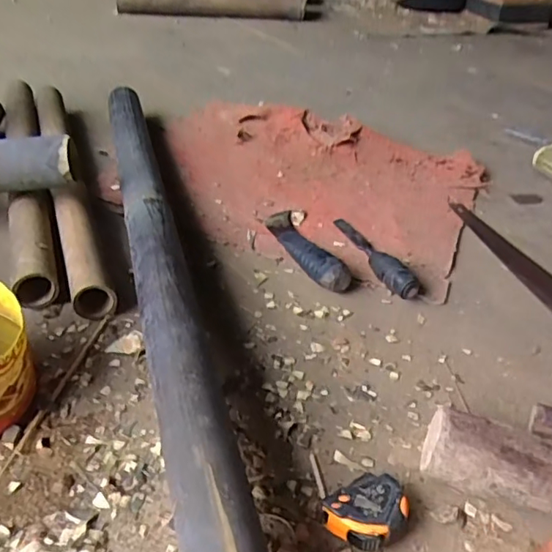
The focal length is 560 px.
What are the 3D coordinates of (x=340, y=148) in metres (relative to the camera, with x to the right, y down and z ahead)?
(0.120, -0.237, 1.037)

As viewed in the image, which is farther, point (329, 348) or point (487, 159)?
point (487, 159)

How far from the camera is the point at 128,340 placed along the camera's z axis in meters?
0.640

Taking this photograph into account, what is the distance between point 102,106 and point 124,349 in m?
0.620

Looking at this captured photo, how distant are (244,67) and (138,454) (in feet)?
3.764

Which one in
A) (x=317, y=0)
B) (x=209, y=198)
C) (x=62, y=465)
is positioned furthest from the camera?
(x=317, y=0)

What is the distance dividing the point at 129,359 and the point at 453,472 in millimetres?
356

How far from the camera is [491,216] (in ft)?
3.002

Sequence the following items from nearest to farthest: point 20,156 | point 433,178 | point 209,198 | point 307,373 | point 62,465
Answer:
1. point 62,465
2. point 307,373
3. point 20,156
4. point 209,198
5. point 433,178

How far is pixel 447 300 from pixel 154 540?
466 mm

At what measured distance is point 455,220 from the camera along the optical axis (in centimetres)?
88.3

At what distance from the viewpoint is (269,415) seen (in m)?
0.584

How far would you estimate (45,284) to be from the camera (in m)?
0.657

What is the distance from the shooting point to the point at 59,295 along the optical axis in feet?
2.199

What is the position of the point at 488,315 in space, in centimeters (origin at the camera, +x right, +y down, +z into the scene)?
(27.8, 5.1, 73.0)

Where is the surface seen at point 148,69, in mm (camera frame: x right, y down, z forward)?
(-323, -523, 1412)

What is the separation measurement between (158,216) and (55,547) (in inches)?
15.37

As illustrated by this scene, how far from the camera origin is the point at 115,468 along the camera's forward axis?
1.714 ft

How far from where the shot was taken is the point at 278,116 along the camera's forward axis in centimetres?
113.2

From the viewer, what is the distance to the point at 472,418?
1.697 ft

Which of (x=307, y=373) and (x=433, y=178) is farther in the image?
(x=433, y=178)

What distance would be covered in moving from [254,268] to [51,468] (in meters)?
0.366

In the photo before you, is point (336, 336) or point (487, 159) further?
point (487, 159)
